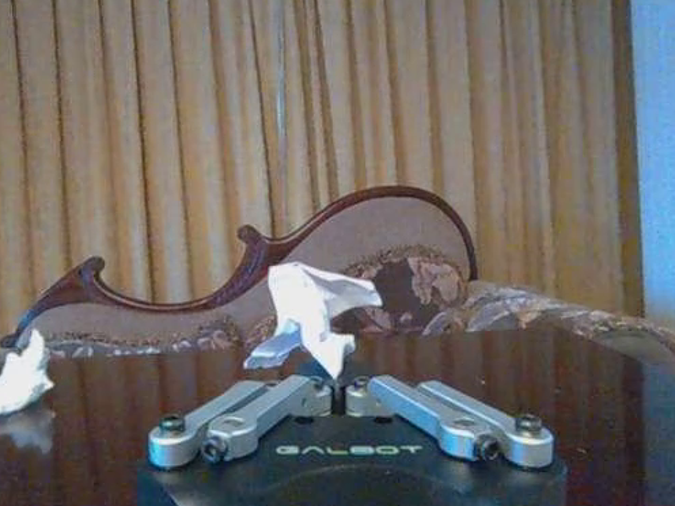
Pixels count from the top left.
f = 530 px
1. Camera distance of the spot at (499,84) (m)?
Roughly 2.50 metres.
2. what's the real distance the spot at (496,101) to the spot at (385,170)
Answer in m.
Roughly 0.61 metres.
3. Checking: how far is the spot at (385,170) from my camera right now (m)?
Roughly 2.47 metres.
4. For the log: distance between the spot at (212,186) and the spot at (112,16) (m)?
Roughly 0.88 metres.
5. What depth does the camera see the spot at (374,197) at (m)?
Roughly 1.92 metres.
6. I need the actual distance from the spot at (374,197) to the spot at (581,299), not the on-screen one. Answer in m.
Roughly 1.28 metres.
7. How much distance separates the camera from the spot at (112,16) (m)?
Roughly 2.30 metres.
